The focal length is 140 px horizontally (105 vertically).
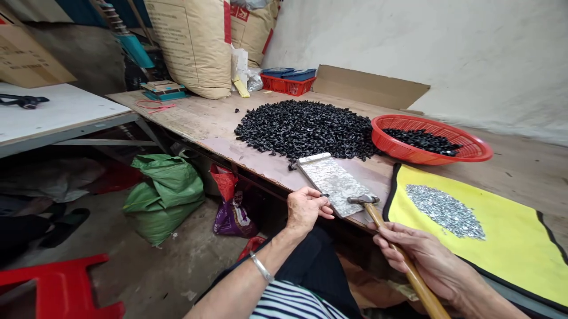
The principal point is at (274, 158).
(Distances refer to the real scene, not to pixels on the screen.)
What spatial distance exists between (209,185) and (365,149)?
87.3 cm

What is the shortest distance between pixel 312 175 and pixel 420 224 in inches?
9.73

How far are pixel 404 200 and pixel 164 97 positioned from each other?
1.101 metres

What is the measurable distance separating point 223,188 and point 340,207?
42.5 cm

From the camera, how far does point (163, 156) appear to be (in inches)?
30.83

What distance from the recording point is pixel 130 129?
1115 millimetres

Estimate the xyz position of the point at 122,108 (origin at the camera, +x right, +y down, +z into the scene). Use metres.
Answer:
(-0.657, -0.289, 0.607)

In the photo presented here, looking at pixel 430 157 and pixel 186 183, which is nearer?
pixel 430 157

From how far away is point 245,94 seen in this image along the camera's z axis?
0.824 m

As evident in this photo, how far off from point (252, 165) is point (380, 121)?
0.524 meters

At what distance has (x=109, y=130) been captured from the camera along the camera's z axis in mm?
1068

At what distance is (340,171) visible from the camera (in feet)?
1.255

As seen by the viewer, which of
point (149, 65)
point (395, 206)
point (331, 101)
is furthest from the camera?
point (331, 101)

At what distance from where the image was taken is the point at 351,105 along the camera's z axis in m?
0.854

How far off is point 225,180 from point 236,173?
5.9 cm

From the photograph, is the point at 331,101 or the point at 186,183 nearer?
the point at 186,183

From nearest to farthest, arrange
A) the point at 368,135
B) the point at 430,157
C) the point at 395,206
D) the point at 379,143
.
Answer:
1. the point at 395,206
2. the point at 430,157
3. the point at 379,143
4. the point at 368,135

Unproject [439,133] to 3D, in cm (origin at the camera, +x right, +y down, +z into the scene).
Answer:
(60.4, -12.4, 50.9)

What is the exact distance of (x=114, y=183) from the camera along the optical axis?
1187 millimetres

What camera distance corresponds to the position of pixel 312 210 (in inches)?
9.87

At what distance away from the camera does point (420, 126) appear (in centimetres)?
53.0

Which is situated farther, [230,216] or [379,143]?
[230,216]

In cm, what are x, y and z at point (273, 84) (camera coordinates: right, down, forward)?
(0.0, -63.9, 90.8)
